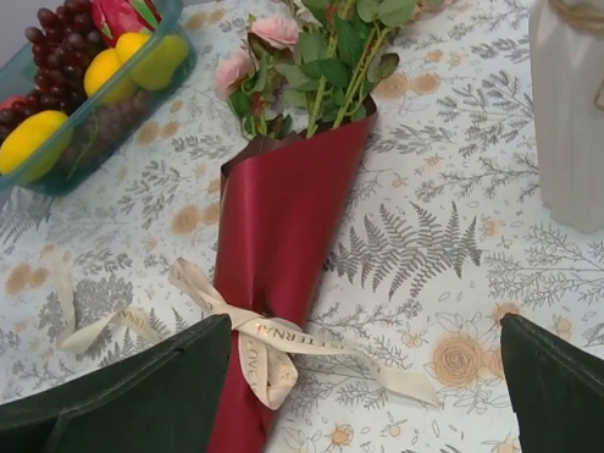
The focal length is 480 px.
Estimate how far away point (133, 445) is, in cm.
8.9
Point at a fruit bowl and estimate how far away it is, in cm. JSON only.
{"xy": [77, 148], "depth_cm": 63.7}
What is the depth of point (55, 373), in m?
0.556
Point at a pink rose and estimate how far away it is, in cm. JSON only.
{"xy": [234, 68], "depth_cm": 55.5}
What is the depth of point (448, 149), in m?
0.477
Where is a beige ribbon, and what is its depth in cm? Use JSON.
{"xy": [269, 342], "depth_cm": 38.9}
